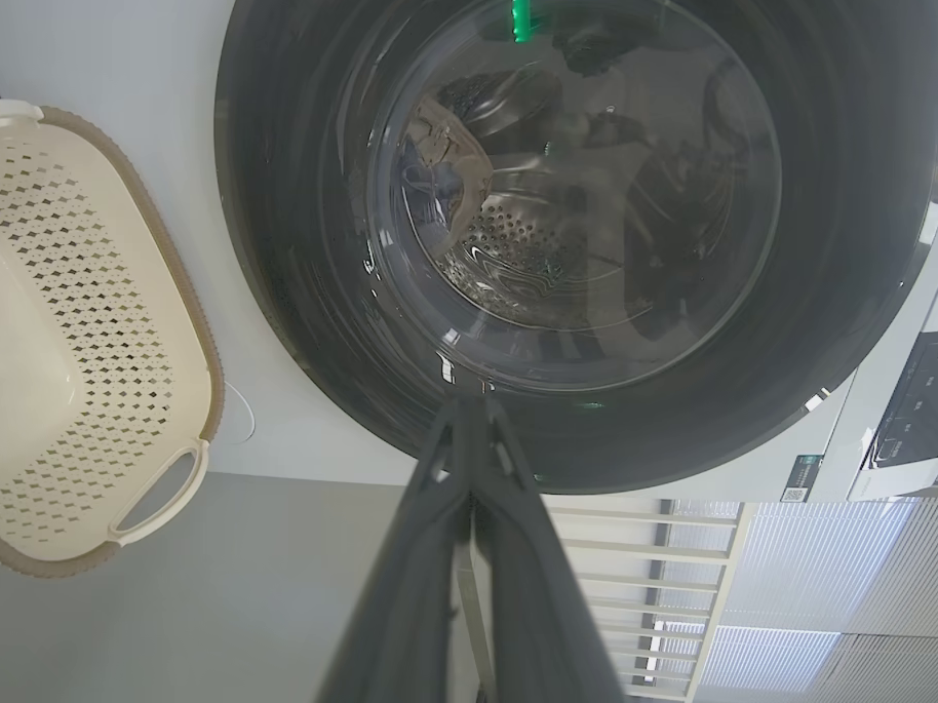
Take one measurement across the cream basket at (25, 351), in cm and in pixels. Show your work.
Actual size ≈ 29.1 cm
Edge pixels: (25, 104), (25, 573)
Size in the image = 573 - 104 = 469 px
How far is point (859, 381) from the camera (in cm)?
39.4
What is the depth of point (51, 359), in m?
0.438
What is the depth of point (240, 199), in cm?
34.9
